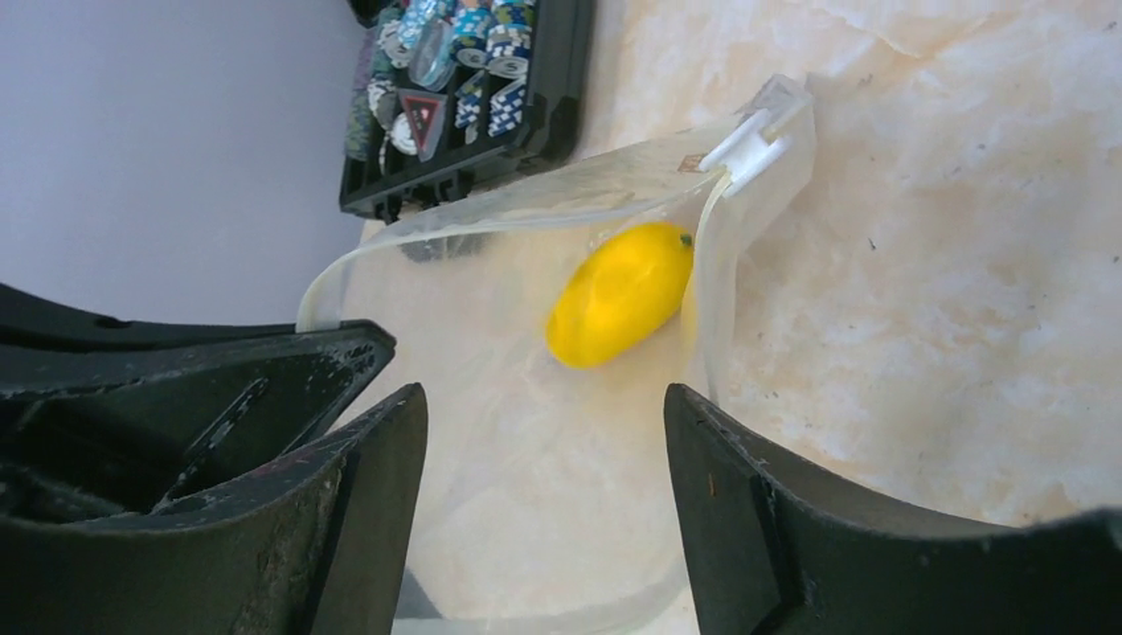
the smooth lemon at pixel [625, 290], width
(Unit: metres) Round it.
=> Roughly 0.06m
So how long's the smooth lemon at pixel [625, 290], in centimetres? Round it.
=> Roughly 11cm
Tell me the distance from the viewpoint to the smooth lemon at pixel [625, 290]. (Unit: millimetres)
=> Roughly 312mm
